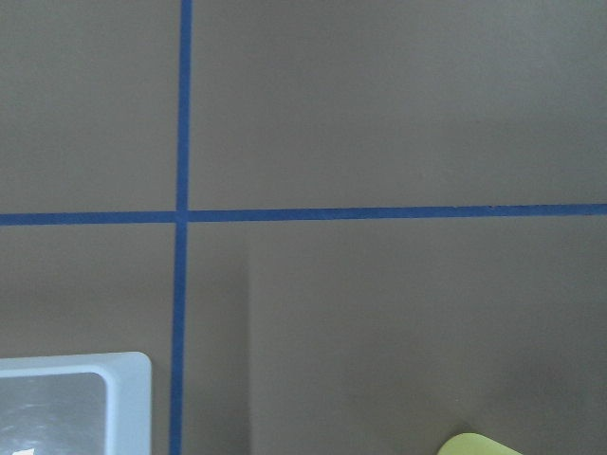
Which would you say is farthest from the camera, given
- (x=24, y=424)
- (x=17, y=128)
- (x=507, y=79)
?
(x=507, y=79)

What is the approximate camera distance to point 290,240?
36.9 cm

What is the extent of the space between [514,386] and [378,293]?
137 millimetres

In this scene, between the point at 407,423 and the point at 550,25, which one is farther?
the point at 550,25

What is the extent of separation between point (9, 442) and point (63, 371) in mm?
147

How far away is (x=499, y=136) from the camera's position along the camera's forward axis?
1.271ft

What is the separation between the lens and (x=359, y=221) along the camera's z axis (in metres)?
0.37

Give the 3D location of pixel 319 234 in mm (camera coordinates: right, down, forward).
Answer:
(13, 4, 371)

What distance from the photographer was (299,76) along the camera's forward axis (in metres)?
0.38

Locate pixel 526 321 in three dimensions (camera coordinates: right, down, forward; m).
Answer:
(0.188, 0.078, 0.372)

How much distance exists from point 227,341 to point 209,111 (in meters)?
0.19

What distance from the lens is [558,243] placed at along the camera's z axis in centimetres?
38.1

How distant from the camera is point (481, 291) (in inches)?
14.69

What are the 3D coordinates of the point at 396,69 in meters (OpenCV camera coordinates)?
(0.082, -0.142, 0.389)

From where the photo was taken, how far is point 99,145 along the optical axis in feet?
1.21

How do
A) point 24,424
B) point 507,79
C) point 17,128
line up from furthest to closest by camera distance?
point 507,79, point 17,128, point 24,424

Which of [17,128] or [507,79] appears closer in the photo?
[17,128]

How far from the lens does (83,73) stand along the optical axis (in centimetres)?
37.5

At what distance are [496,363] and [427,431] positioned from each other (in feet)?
0.27

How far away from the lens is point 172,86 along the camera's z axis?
37.7 centimetres

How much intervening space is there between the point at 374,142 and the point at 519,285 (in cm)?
17.4

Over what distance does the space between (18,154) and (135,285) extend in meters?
0.15
